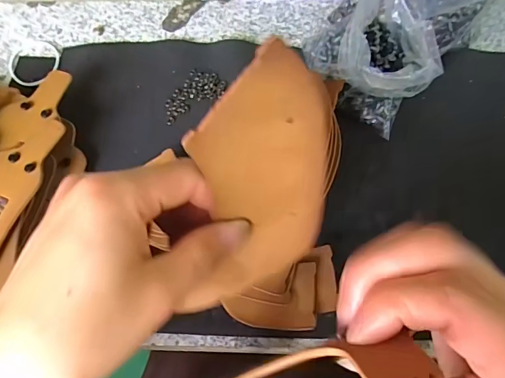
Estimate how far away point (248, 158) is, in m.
0.169
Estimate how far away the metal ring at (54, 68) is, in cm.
35.0
